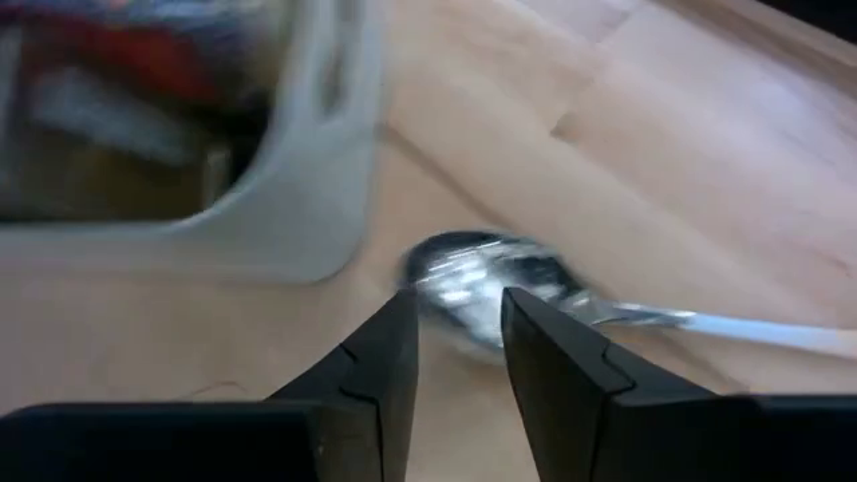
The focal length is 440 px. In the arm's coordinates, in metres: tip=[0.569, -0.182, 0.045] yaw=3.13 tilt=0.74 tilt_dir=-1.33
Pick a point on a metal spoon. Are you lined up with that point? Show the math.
Metal spoon: at (465, 263)
Spot straight below the gripper: (483, 332)
Error right in the picture ≈ -0.004 m
Error up in the picture ≈ 0.022 m
Picture right, in the arm's axes = (cos(yaw), sin(yaw)) = (cos(3.13), sin(3.13)) = (-1.000, 0.012)
Picture up, in the arm's axes = (-sin(yaw), cos(yaw)) = (-0.012, -1.000)
Move = error right × picture right + error up × picture up = -0.004 × (-1.000, 0.012) + 0.022 × (-0.012, -1.000) = (0.004, -0.022) m
Target = tip + move = (0.569, -0.182) + (0.004, -0.022) = (0.573, -0.204) m
Distance to move = √(0.004² + (-0.022)²) = 0.022 m
Lined up (within 0.02 m)? 0.022 ≥ 0.02, so no
